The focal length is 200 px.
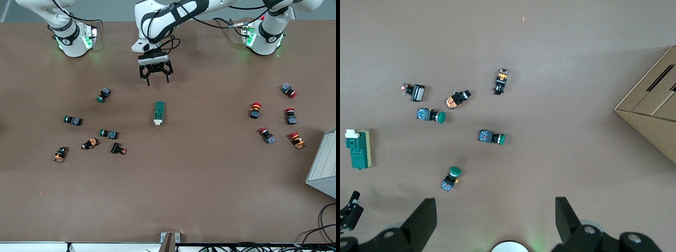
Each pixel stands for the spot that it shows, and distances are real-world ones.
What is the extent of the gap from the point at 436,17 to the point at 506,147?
0.442m

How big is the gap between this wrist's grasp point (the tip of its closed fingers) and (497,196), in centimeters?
56.1

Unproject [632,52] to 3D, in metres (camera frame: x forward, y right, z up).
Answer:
(0.597, 0.365, 0.221)

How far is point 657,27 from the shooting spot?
58.2 cm

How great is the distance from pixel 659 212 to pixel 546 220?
39.2cm

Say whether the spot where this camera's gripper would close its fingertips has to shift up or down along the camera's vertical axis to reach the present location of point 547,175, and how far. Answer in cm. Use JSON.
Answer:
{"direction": "down", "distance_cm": 10.1}

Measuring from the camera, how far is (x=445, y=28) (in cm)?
59.5

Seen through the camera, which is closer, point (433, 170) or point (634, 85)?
point (634, 85)

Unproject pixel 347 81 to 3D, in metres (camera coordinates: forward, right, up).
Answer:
(0.630, -0.507, 0.143)

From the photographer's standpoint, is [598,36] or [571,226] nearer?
[571,226]

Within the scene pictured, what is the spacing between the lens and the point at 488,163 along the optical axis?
67.2cm

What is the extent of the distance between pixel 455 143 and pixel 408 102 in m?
0.196

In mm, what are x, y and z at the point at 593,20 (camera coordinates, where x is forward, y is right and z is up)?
(583, 245, 309)

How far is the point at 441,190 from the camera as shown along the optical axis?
69.4cm

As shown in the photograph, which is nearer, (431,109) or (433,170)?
(431,109)

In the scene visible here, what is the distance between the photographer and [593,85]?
0.618m

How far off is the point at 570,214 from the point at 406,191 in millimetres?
718

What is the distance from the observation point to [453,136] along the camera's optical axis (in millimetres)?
657

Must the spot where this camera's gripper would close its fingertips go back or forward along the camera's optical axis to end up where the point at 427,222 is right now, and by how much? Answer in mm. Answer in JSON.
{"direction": "back", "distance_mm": 30}

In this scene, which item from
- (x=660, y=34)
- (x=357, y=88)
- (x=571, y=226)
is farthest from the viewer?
(x=357, y=88)

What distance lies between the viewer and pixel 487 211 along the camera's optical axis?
27.79 inches

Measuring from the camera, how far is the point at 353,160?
639mm

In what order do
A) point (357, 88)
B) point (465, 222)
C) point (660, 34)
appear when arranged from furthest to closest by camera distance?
point (465, 222) → point (357, 88) → point (660, 34)

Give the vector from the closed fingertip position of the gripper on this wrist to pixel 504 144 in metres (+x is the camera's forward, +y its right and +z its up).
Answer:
(0.495, -0.006, 0.002)

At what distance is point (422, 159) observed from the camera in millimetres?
674

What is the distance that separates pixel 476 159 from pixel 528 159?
17.1cm

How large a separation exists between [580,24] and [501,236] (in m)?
0.742
